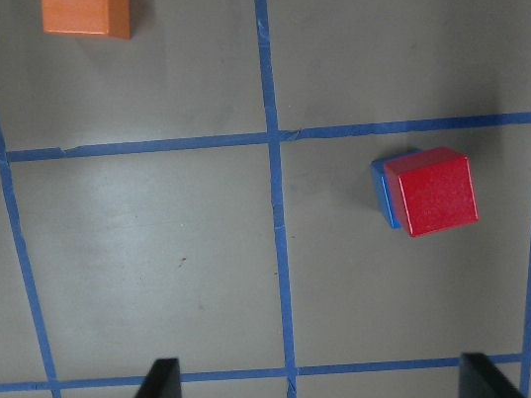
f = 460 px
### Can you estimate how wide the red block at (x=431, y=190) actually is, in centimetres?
Roughly 5.5 centimetres

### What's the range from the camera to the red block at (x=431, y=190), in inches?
Roughly 12.8 inches

